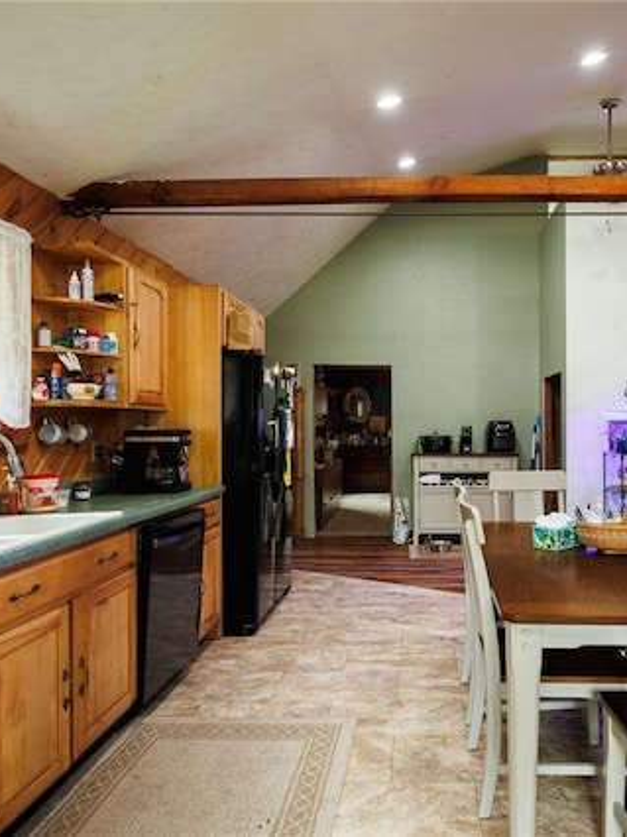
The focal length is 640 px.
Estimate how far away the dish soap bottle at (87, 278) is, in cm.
317.8
